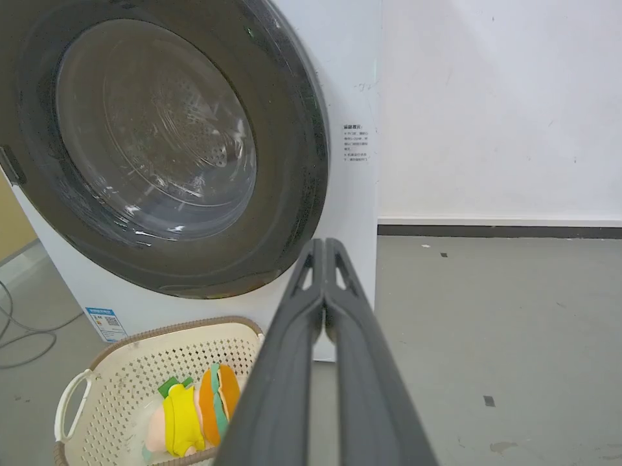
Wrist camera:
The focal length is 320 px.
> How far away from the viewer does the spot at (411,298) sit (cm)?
82.0
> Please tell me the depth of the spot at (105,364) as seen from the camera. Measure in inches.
21.8
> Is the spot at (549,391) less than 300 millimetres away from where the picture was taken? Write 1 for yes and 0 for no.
0
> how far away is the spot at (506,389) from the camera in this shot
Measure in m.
0.590
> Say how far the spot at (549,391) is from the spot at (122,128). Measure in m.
0.874
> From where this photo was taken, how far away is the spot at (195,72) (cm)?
40.8
